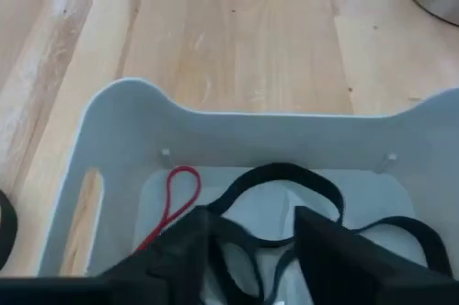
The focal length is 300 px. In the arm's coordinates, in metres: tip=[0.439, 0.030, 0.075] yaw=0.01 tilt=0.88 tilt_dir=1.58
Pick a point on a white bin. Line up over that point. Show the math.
White bin: at (413, 162)
Where the gripper would land: (240, 259)
Gap right in the picture ≈ 0.098 m
Gap up in the picture ≈ 0.048 m
Picture right, in the arm's axes = (cos(yaw), sin(yaw)) = (cos(0.01), sin(0.01)) = (1.000, 0.010)
Picture up, in the arm's axes = (-sin(yaw), cos(yaw)) = (-0.010, 1.000)
Move = gap right × picture right + gap up × picture up = 0.098 × (1.000, 0.010) + 0.048 × (-0.010, 1.000) = (0.098, 0.049) m
Goal = tip + move = (0.439, 0.030) + (0.098, 0.049) = (0.537, 0.079) m
Distance to move = √(0.098² + 0.049²) = 0.110 m
Lined up before the move (within 0.02 m)? 0.110 ≥ 0.02, so no
